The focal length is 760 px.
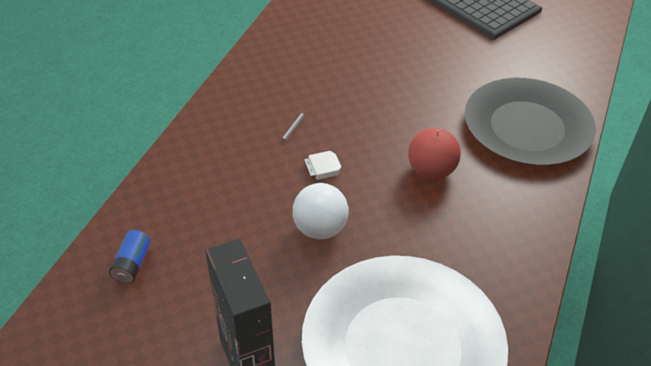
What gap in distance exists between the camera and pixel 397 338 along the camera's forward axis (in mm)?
909

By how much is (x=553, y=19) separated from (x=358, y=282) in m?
0.690

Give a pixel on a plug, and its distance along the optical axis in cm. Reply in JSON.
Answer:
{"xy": [322, 165], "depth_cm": 109.3}

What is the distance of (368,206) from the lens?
1056 millimetres

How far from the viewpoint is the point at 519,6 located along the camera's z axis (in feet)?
4.489

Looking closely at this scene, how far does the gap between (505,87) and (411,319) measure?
0.465 metres

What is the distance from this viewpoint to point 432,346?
90.2 centimetres

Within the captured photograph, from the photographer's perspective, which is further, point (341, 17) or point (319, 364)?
point (341, 17)

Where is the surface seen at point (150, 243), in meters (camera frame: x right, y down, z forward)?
(-0.227, 0.079, 0.990)

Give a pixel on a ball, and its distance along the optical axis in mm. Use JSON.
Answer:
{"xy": [320, 211], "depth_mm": 964}

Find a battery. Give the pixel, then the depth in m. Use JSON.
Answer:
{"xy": [129, 257], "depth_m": 0.951}

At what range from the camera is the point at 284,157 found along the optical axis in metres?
1.119

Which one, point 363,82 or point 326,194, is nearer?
point 326,194

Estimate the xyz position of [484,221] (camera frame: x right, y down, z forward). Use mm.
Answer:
(216, 53, 1039)

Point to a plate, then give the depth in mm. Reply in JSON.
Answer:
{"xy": [530, 120], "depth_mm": 1174}

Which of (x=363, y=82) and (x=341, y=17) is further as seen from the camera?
(x=341, y=17)

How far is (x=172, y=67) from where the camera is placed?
103.94 inches

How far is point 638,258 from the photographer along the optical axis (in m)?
1.410

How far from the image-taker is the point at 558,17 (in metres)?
1.371

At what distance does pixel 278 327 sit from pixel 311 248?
0.126 metres

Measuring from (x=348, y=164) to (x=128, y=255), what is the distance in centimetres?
34.2
